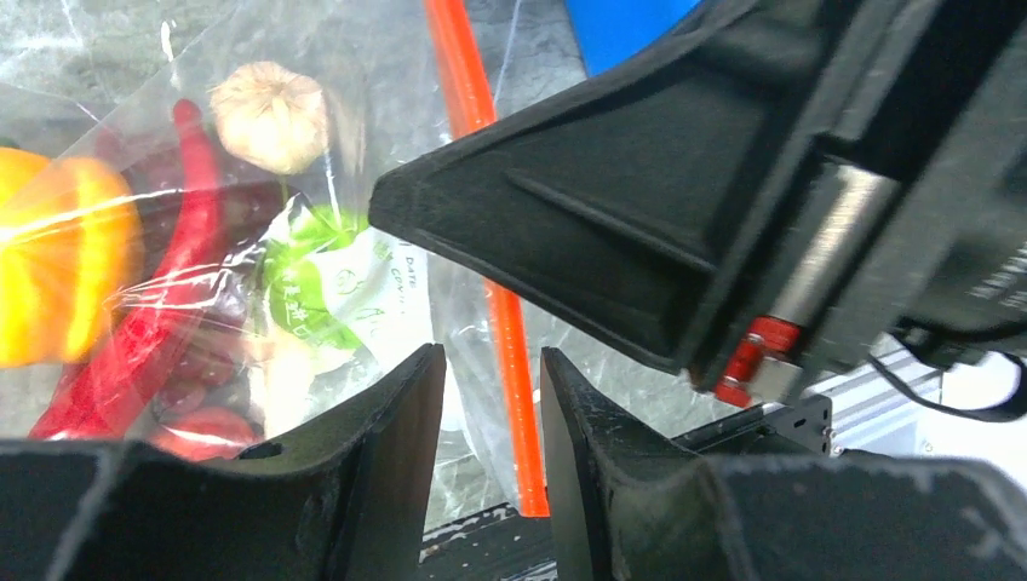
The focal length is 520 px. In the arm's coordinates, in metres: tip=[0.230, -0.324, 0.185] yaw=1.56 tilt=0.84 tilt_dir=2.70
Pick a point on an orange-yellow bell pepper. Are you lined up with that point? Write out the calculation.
Orange-yellow bell pepper: at (69, 217)
Spot straight below the gripper: (375, 283)
Gap right in the picture ≈ -0.122 m
Gap up in the picture ≈ 0.037 m
Picture right, in the arm's axes = (cos(yaw), sin(yaw)) = (cos(1.56), sin(1.56)) = (0.011, 1.000)
Picture up, in the arm's axes = (-sin(yaw), cos(yaw)) = (-1.000, 0.011)
Move = gap right · picture right + gap up · picture up = -0.122 · (0.011, 1.000) + 0.037 · (-1.000, 0.011) = (-0.038, -0.122) m
Target = tip + move = (0.230, -0.324) + (-0.038, -0.122) = (0.192, -0.446) m
Length of the move = √((-0.038)² + (-0.122)²) = 0.128 m
Lined up (within 0.02 m)? 0.128 ≥ 0.02, so no
